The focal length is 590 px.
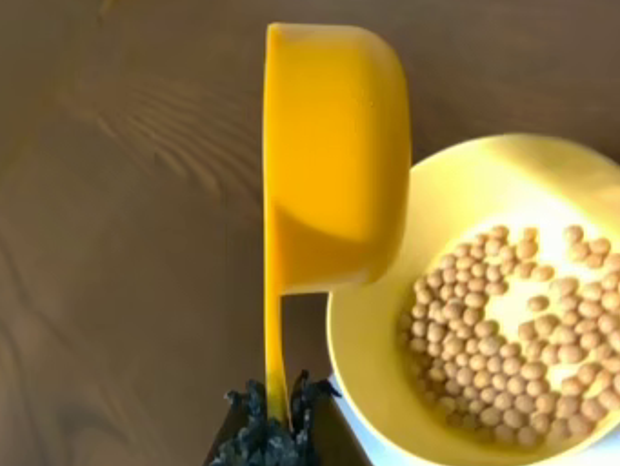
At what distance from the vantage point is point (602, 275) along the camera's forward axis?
0.222 metres

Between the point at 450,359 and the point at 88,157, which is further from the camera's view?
the point at 88,157

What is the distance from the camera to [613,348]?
0.682ft

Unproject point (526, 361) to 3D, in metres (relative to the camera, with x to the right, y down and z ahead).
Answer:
(0.079, 0.047, 0.224)

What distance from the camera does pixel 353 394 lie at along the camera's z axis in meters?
0.216

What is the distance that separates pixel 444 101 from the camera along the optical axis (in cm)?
36.2

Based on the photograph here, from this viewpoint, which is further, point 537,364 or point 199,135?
point 199,135

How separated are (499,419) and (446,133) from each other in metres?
0.182

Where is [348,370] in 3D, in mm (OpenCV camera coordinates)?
(14, 52, 224)

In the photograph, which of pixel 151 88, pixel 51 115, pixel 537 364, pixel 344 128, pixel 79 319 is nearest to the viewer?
pixel 344 128

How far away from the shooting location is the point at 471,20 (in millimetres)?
377

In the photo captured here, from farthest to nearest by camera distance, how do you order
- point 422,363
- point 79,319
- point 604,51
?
point 79,319 → point 604,51 → point 422,363

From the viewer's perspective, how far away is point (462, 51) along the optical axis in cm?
37.1

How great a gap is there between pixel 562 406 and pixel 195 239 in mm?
310

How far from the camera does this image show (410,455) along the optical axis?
0.191 meters

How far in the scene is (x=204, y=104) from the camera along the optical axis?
0.541m

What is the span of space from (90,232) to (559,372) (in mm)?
477

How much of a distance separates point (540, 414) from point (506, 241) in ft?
0.235

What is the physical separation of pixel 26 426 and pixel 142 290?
0.167 meters

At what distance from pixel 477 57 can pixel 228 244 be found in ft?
0.685

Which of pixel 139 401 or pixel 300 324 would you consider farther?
pixel 139 401

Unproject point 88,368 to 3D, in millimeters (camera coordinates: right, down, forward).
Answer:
(-184, 113, 478)

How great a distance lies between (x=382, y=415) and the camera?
8.35 inches
